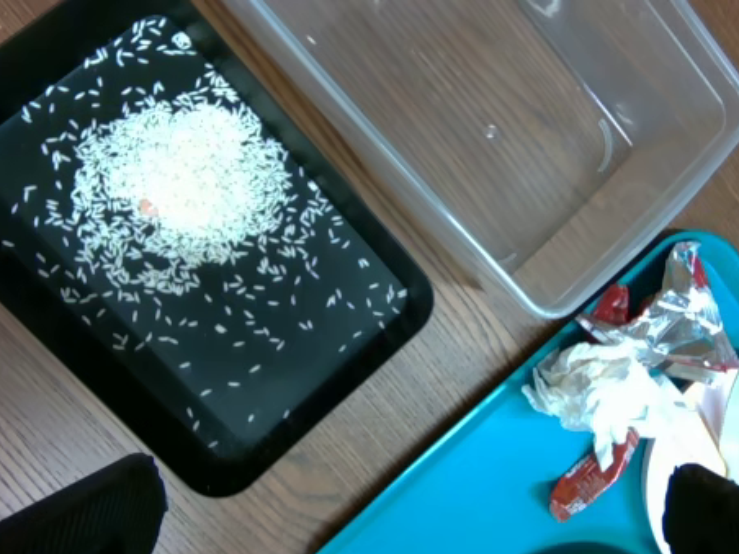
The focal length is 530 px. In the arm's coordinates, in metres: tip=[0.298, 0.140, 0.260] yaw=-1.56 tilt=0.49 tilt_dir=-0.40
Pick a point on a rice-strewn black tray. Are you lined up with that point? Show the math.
Rice-strewn black tray: at (226, 361)
Where the gripper would land: (329, 342)
Error right in the picture: about -0.066 m
Error up in the picture: about -0.012 m
Picture right, in the arm's axes = (cos(yaw), sin(yaw)) = (cos(-1.56), sin(-1.56)) = (0.011, -1.000)
Picture up, in the arm's axes = (-sin(yaw), cos(yaw)) = (1.000, 0.011)
Move = error right * picture right + error up * picture up = -0.066 * (0.011, -1.000) + (-0.012) * (1.000, 0.011) = (-0.013, 0.066) m
Goal = tip + move = (0.298, 0.140) + (-0.013, 0.066) = (0.285, 0.206) m
Distance to move = sqrt((-0.013)^2 + 0.066^2) = 0.067 m
Lined up (within 0.02 m)? 0.067 >= 0.02, so no
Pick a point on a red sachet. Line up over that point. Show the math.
Red sachet: at (582, 482)
Where the gripper would land: (329, 342)
Error right in the picture: about 0.177 m
Error up in the picture: about -0.102 m
Picture right, in the arm's axes = (cos(yaw), sin(yaw)) = (cos(-1.56), sin(-1.56)) = (0.011, -1.000)
Picture up, in the arm's axes = (-sin(yaw), cos(yaw)) = (1.000, 0.011)
Move = error right * picture right + error up * picture up = 0.177 * (0.011, -1.000) + (-0.102) * (1.000, 0.011) = (-0.100, -0.178) m
Goal = tip + move = (0.298, 0.140) + (-0.100, -0.178) = (0.198, -0.038) m
Distance to move = sqrt((-0.100)^2 + (-0.178)^2) = 0.204 m
Lined up already (within 0.02 m)? 0.204 >= 0.02, so no
